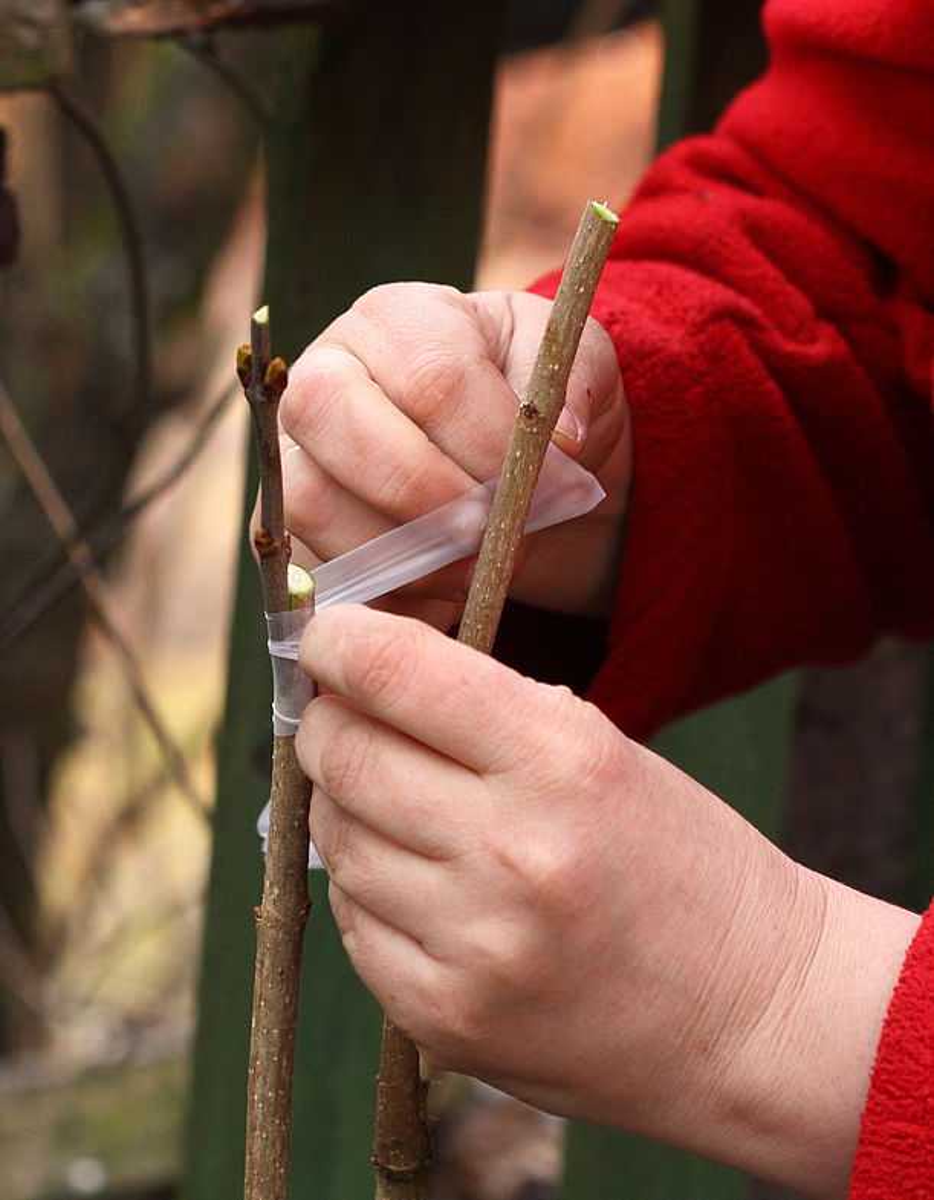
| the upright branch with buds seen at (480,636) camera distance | 73.3 centimetres. |
